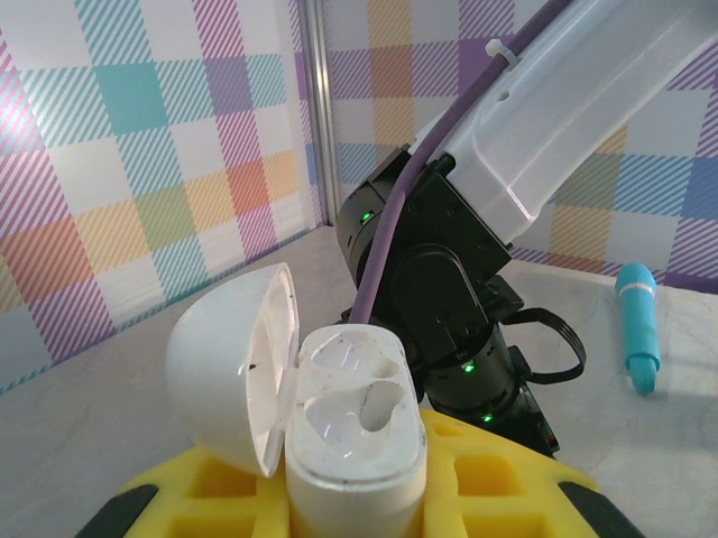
Comparing the spot at <247, 16> and the spot at <329, 95>, the more distant object is the spot at <329, 95>.
By my estimate, the spot at <79, 35> is 21.5 inches from the camera.
Weighing the spot at <396, 118> against the spot at <469, 126> for camera distance, the nearer is the spot at <469, 126>.
Seen from the camera, the spot at <399, 53> lies at a depth of 31.1 inches.
The spot at <361, 86> has a depth from the camera of 33.8 inches.
